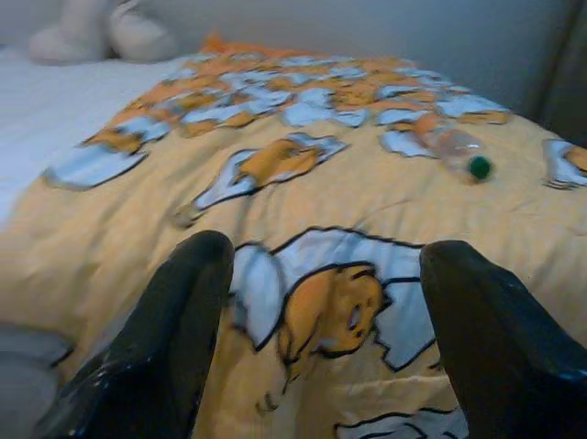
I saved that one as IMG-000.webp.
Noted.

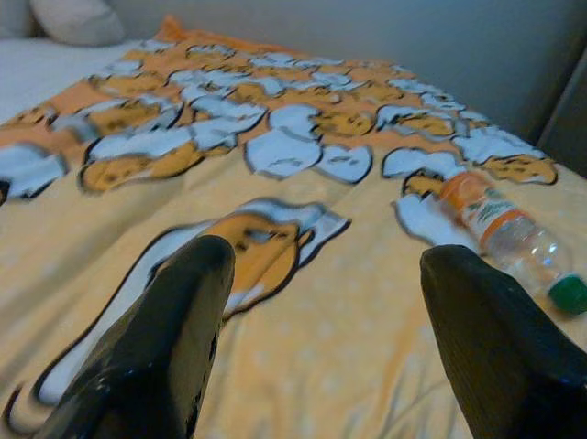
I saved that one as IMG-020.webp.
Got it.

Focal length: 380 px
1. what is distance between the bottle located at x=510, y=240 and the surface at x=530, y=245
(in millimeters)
15 millimetres
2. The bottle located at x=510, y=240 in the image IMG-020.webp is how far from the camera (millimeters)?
339 millimetres
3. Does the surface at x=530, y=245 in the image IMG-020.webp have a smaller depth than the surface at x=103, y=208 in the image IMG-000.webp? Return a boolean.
true
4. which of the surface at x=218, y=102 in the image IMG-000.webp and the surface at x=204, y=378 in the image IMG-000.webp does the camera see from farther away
the surface at x=218, y=102 in the image IMG-000.webp
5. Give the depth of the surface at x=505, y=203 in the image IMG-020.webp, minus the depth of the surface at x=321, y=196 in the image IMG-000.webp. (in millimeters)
-106 millimetres
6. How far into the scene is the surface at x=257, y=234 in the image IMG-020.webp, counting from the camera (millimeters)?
335 millimetres
